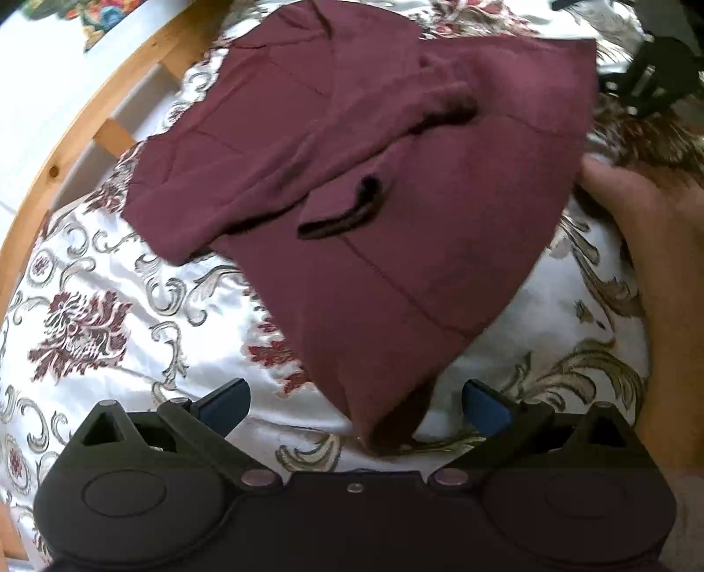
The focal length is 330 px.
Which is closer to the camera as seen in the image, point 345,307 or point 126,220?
point 345,307

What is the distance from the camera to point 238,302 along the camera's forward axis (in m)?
0.266

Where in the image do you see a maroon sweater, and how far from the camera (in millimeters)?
[378, 185], 214 millimeters

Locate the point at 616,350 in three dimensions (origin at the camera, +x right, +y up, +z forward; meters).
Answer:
(0.141, -0.024, 0.136)

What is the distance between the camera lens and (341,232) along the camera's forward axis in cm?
22.2

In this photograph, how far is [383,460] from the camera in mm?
155

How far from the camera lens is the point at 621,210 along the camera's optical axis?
0.135 m

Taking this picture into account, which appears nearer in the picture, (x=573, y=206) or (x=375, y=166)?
(x=573, y=206)

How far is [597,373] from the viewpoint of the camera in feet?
0.439

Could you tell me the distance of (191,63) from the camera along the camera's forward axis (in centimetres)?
44.4

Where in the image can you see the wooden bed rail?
(66, 145)

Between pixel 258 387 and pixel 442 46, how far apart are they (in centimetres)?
37.3

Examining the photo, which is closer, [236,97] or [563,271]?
[563,271]

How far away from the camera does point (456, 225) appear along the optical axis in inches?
7.07

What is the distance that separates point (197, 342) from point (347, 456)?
17.7 cm

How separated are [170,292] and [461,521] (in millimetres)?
332

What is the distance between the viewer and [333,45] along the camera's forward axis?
33.6 centimetres

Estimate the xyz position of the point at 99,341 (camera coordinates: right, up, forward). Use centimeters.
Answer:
(-28.6, -4.0, 28.6)

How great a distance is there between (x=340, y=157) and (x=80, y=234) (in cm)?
41.4
